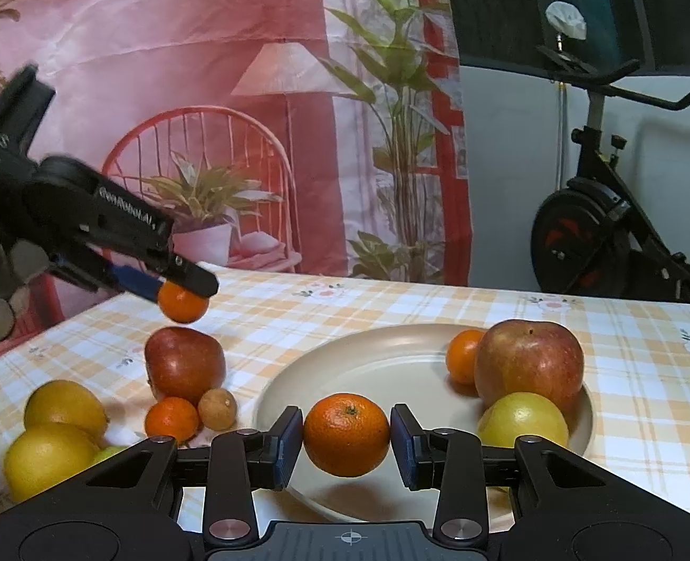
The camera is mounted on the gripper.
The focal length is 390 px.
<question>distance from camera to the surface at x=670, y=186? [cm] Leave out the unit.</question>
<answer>96</answer>
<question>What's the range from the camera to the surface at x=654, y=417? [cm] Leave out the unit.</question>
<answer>19</answer>
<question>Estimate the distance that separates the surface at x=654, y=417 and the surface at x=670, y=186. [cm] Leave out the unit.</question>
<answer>125</answer>
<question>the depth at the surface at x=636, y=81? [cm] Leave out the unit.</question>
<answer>98</answer>
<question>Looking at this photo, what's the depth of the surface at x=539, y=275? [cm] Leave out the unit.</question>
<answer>137</answer>
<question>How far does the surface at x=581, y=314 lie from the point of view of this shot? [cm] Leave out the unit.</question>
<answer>35</answer>
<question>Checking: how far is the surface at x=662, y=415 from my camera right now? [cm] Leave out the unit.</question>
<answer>18</answer>
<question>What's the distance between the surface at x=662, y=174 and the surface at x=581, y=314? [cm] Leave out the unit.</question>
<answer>113</answer>
